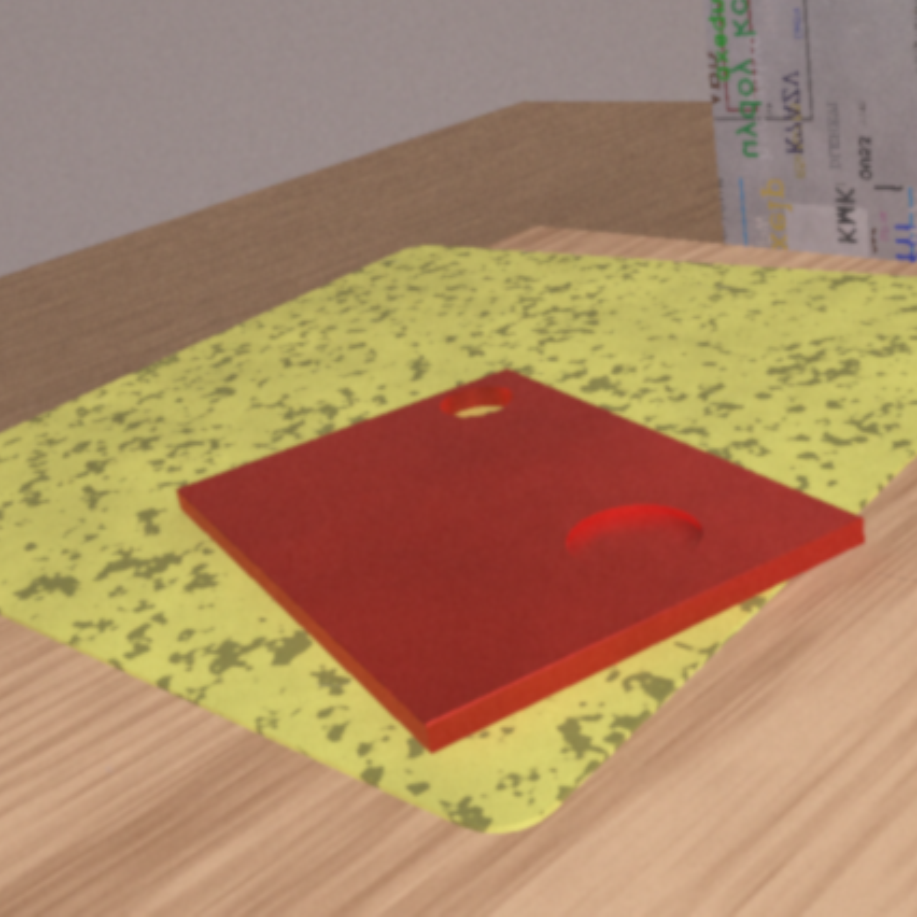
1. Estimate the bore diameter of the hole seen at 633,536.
4.3 cm.
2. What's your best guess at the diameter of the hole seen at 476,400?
3.1 cm.
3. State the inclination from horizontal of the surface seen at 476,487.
0°.
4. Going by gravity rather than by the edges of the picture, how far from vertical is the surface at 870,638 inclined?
90°.
